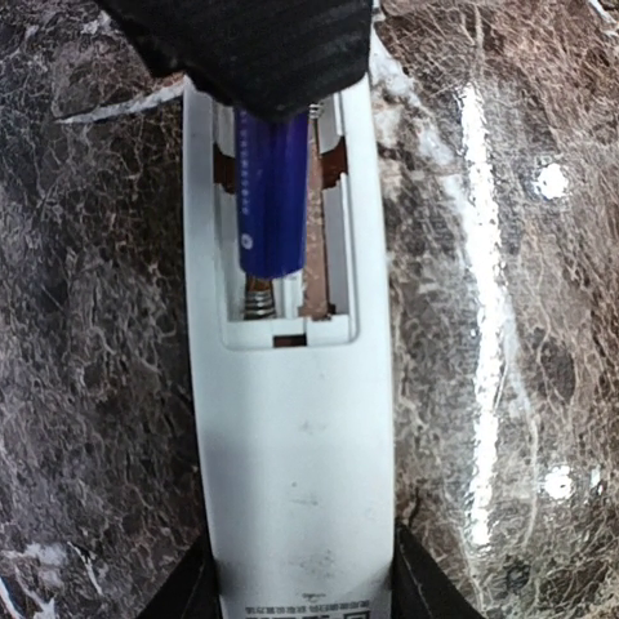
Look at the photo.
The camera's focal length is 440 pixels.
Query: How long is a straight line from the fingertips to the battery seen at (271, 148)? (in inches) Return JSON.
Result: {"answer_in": 3.3}
